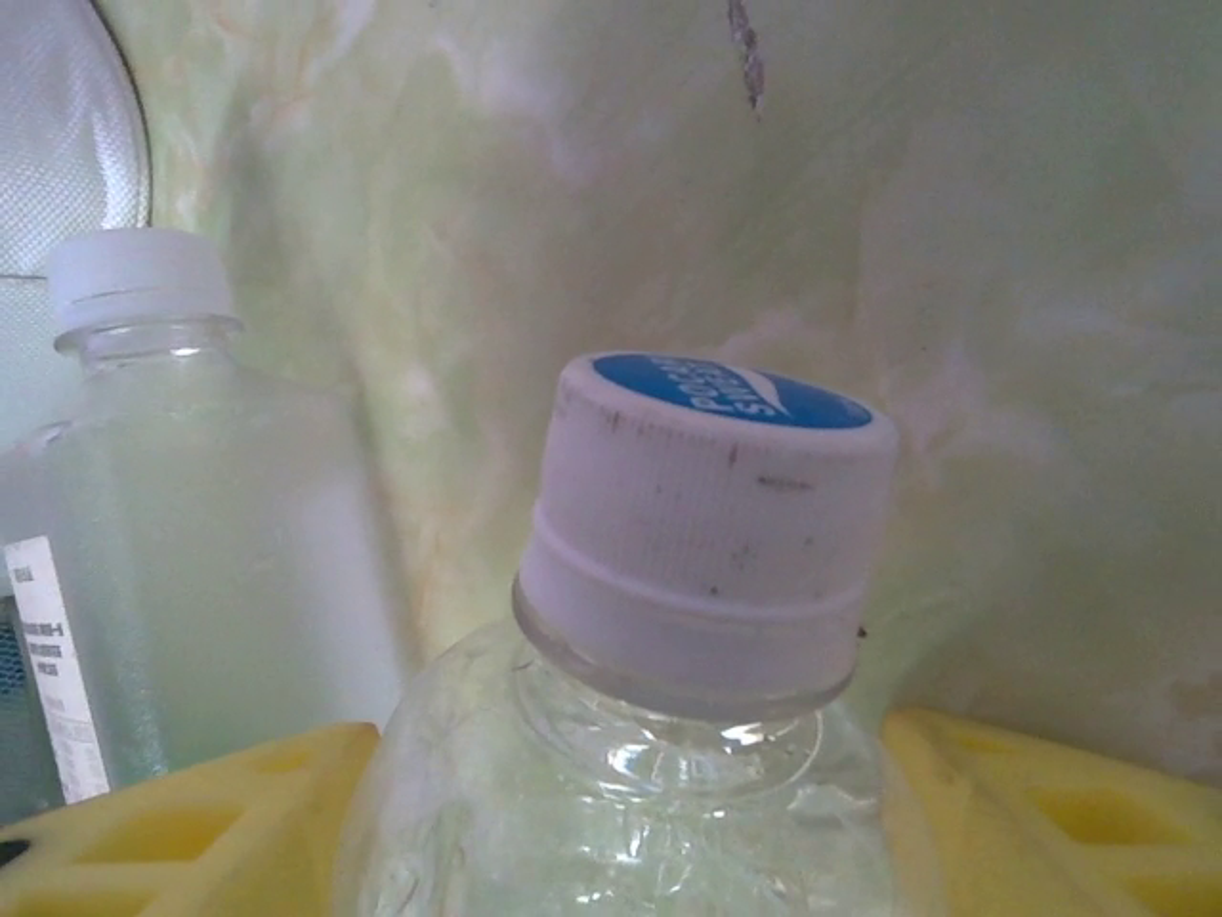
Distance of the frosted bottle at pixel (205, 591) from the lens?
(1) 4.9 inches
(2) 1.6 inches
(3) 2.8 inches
1
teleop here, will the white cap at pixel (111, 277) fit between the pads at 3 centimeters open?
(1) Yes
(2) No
1
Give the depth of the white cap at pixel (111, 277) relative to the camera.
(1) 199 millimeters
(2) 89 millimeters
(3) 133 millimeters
3
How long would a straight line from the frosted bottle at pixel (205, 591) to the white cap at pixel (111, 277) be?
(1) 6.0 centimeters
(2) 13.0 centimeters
1
